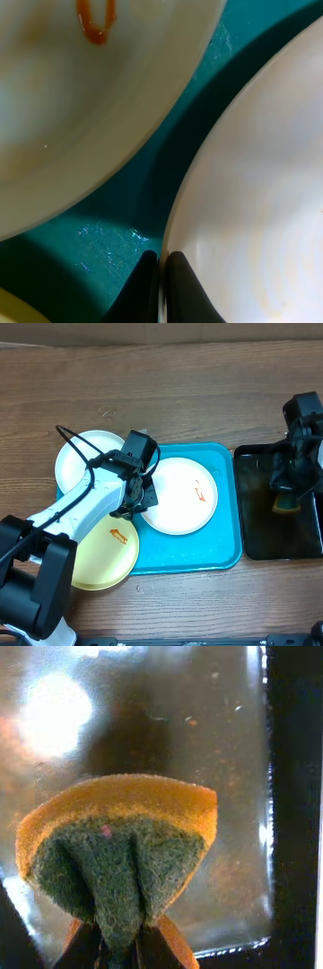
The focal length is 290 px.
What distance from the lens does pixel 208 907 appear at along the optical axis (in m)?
0.210

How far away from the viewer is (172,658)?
141 millimetres

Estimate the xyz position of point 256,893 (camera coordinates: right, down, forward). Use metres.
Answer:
(0.063, 0.058, 0.208)

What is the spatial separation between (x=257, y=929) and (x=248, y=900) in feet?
0.095

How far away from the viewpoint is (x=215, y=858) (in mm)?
193

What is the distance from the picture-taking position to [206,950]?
0.226 m

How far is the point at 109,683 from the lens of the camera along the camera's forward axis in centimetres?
14.1

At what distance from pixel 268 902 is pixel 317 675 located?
147mm

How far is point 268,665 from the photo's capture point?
0.483 feet

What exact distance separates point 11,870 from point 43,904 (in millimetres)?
34

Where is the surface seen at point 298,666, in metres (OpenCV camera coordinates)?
(0.056, -0.059, 0.130)

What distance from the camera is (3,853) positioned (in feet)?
0.558

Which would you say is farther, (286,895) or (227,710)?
(286,895)

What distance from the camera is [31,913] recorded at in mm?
192

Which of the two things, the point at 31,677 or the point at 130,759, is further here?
the point at 130,759

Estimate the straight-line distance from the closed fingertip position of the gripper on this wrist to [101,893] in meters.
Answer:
0.028

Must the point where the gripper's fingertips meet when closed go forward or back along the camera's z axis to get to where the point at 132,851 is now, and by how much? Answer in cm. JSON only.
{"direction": "back", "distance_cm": 2.4}

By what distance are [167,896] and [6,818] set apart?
0.427 feet

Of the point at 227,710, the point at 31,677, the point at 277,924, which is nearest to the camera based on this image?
the point at 31,677

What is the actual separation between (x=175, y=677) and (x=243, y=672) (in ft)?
0.108

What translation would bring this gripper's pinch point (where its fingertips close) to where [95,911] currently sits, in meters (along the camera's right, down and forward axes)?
(-0.002, -0.008, -0.021)

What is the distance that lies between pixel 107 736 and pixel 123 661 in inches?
1.44

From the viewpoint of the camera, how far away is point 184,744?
159mm

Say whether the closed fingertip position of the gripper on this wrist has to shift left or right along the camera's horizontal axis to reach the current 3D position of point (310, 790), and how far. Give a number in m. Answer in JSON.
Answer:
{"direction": "right", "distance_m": 0.083}

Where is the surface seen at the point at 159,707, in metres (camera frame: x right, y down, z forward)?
(-0.001, -0.051, 0.149)

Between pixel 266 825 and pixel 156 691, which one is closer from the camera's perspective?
pixel 156 691

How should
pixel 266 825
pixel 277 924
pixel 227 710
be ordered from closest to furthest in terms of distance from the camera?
pixel 227 710, pixel 266 825, pixel 277 924
